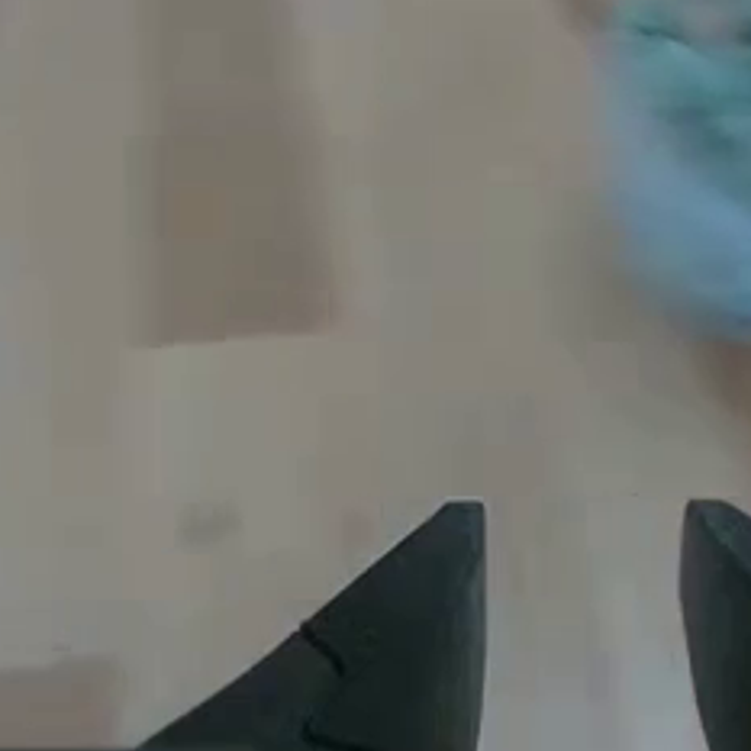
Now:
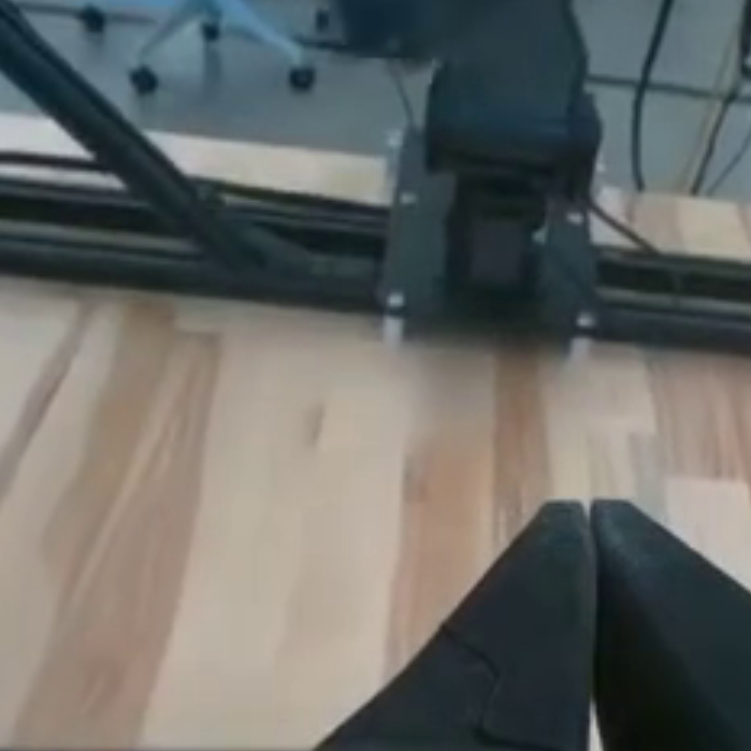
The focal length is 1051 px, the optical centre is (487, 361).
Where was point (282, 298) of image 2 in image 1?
out of view
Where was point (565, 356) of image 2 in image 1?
out of view
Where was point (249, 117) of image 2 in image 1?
out of view
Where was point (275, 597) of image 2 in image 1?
out of view
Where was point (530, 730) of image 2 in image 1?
on the gripper
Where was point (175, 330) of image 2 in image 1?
out of view
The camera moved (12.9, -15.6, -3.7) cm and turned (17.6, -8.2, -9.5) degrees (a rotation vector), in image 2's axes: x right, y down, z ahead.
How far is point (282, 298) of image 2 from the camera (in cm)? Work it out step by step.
Match in image 1: out of view, so can't triangulate
Depth by eye ≈ 60.3 cm
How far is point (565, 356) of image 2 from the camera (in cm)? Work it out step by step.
Match in image 1: out of view, so can't triangulate
Depth by eye ≈ 59.7 cm
